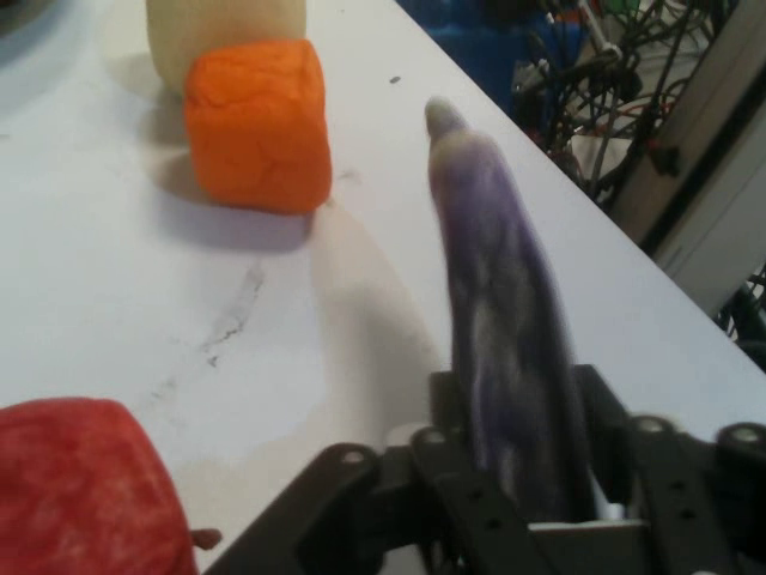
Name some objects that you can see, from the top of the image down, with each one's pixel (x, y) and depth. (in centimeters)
- beige cylinder: [180, 31], 28.4 cm
- orange block: [256, 125], 25.4 cm
- red object: [84, 490], 14.1 cm

